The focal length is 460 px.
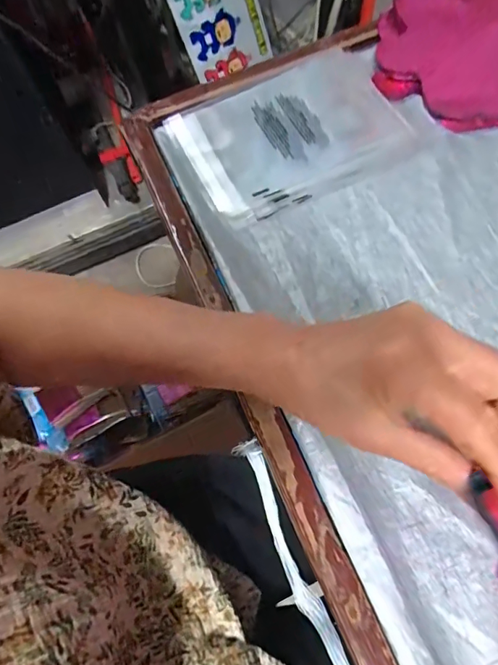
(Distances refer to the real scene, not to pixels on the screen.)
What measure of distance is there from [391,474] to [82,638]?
0.201 meters

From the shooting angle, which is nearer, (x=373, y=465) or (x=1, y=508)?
(x=1, y=508)

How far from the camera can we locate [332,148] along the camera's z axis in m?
0.418

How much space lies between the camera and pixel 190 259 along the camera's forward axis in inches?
14.26

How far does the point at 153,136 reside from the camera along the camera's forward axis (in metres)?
0.435

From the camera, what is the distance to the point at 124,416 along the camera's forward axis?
874 mm

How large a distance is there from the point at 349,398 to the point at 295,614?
0.331m

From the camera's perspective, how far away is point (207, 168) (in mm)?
417

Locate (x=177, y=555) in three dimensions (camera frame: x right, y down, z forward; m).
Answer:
(-0.053, 0.166, 0.342)

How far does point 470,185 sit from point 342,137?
0.119m

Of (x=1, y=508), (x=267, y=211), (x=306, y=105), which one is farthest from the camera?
(x=306, y=105)

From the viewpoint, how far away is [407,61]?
44.2 cm

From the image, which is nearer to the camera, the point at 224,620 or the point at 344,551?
the point at 344,551

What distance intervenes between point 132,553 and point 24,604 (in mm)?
114

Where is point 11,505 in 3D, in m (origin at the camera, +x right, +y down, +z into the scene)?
(-0.131, 0.095, 0.254)

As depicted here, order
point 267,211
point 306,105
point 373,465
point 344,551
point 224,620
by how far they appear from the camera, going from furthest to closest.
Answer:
point 306,105 > point 267,211 > point 224,620 > point 373,465 > point 344,551

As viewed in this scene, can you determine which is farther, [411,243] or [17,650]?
[411,243]

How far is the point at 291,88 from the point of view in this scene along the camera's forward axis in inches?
17.62

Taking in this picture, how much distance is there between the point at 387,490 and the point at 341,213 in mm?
223

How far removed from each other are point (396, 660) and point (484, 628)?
5.7 centimetres

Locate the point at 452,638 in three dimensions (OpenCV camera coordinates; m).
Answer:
(0.115, 0.174, 0.261)

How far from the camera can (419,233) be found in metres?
0.377

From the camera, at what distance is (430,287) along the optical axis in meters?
0.358
